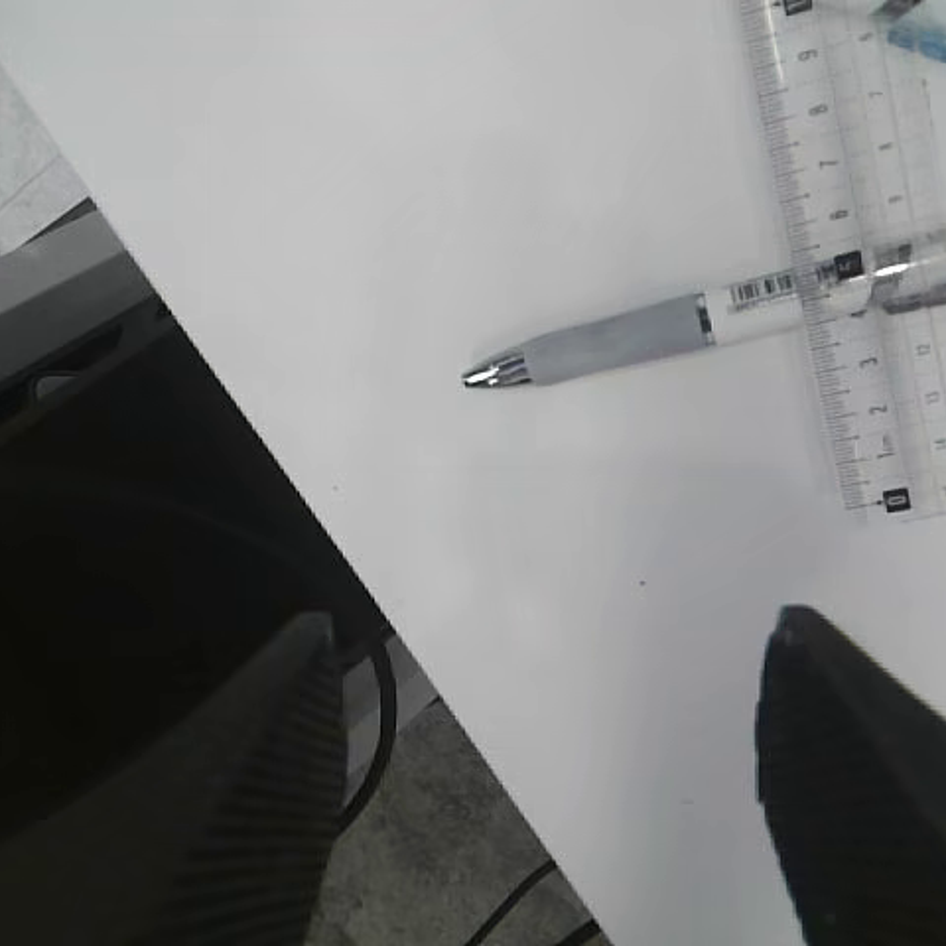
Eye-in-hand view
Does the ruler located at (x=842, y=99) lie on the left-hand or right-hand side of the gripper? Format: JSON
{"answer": "right"}

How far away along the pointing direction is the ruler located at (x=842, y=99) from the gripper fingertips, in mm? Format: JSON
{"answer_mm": 100}

